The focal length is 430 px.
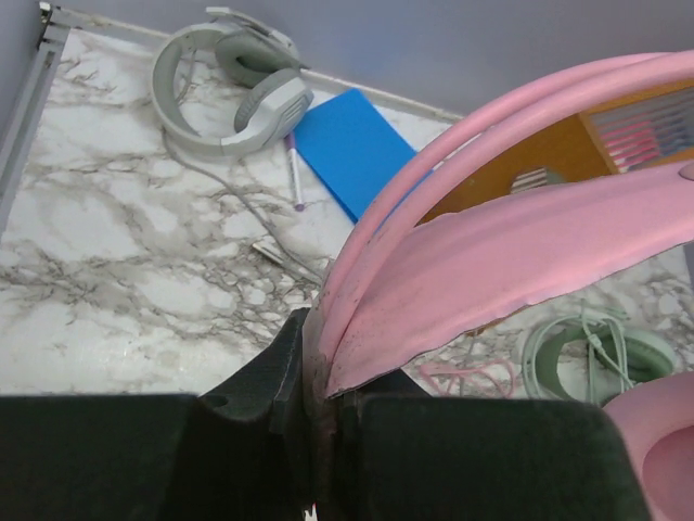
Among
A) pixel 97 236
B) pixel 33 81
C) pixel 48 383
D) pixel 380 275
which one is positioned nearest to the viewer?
pixel 380 275

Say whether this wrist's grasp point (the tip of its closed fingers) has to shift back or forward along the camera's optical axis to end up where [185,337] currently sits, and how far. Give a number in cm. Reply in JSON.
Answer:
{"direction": "forward", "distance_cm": 35.8}

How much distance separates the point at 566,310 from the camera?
2.288ft

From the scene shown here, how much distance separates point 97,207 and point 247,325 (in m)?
0.234

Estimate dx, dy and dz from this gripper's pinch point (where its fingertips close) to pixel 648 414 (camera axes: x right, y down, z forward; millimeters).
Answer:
(141, 48, 40)

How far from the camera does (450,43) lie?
0.608 m

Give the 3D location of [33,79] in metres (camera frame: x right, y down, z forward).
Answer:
(-0.419, -0.245, 0.555)

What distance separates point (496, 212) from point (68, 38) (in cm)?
69.5

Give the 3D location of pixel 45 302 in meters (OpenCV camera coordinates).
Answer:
(-0.343, 0.041, 0.471)

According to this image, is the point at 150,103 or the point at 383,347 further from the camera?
the point at 150,103

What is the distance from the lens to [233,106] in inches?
24.25

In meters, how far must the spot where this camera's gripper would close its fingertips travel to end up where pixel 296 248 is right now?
0.442

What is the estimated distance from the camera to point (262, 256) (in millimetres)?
566

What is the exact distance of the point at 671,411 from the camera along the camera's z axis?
18.8cm

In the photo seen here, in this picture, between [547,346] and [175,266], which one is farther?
[547,346]

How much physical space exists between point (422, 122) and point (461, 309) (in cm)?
69.3

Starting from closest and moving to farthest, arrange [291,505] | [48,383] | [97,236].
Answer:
[291,505] → [48,383] → [97,236]

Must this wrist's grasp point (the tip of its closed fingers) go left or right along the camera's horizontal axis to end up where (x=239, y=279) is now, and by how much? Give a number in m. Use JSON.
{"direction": "left", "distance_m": 0.137}

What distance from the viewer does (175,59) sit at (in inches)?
22.43

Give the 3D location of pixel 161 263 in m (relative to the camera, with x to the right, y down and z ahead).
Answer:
(-0.234, -0.003, 0.523)

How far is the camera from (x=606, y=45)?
1.929 ft

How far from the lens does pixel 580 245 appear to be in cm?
8.6

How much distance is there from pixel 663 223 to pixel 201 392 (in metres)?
0.498

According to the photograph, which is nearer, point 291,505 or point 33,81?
point 291,505

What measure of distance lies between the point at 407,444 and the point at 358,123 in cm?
68.0

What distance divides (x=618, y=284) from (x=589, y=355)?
160 millimetres

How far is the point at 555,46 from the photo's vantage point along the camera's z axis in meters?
0.596
